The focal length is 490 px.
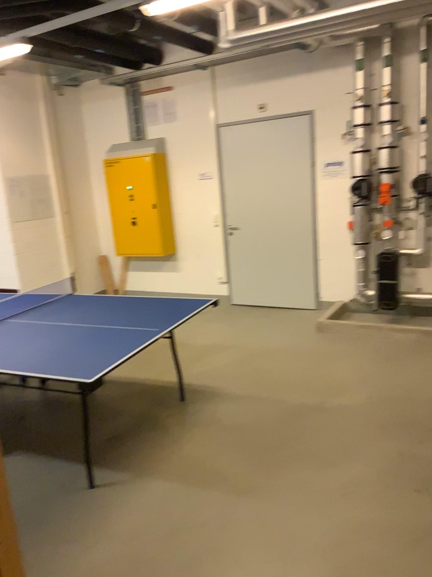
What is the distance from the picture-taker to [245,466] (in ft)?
9.31

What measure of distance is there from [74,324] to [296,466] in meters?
1.65

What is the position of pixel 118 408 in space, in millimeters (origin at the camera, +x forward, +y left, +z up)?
(3673, 724, -888)

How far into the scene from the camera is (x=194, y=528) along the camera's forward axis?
7.78 ft

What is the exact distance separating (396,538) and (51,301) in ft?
9.48

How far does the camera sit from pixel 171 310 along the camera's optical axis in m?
3.38

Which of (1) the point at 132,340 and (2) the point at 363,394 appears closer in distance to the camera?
(1) the point at 132,340

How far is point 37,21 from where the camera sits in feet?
12.5

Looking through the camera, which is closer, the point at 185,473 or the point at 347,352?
the point at 185,473

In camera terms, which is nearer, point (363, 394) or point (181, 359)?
point (363, 394)

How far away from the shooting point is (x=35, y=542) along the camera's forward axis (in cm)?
233

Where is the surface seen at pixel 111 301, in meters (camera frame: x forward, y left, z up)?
(3.81, 0.81, -0.10)

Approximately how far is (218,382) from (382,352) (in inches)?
57.9

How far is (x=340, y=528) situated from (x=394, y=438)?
34.4 inches

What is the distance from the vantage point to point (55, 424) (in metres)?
3.52

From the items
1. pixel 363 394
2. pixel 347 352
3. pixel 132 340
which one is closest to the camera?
pixel 132 340

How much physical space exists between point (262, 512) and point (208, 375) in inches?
69.6

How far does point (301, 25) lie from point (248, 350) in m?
2.78

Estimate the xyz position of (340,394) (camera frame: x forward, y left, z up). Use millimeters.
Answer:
(3614, -909, -771)

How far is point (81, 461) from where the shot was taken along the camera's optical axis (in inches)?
117

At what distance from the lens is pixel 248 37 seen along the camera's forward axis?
4079 millimetres

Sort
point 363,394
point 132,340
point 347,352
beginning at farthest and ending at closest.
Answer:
point 347,352, point 363,394, point 132,340

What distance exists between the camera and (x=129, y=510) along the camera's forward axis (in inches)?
99.8
